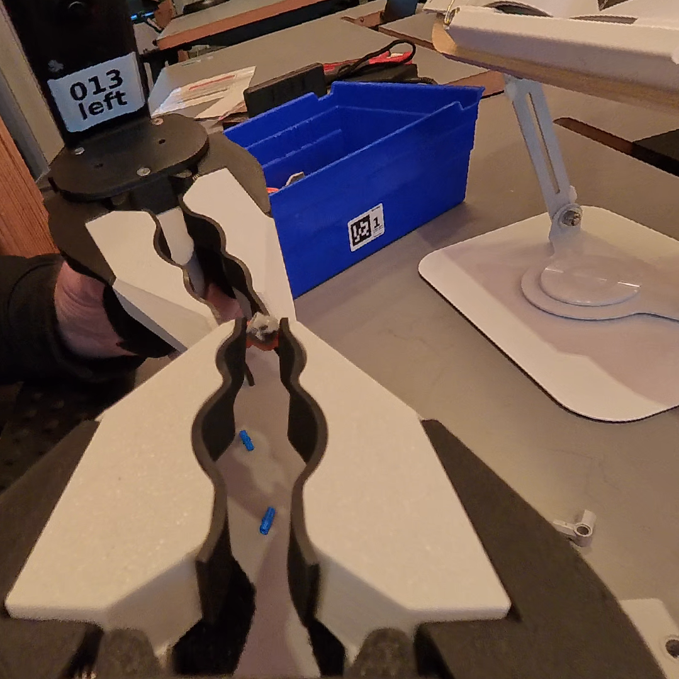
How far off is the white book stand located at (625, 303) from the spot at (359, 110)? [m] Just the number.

0.376

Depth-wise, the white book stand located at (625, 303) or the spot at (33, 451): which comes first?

spot at (33, 451)

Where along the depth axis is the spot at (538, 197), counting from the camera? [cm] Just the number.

53.0

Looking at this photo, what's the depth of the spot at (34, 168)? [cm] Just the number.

389.1

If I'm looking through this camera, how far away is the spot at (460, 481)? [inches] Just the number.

3.3

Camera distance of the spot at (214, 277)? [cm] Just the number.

24.3

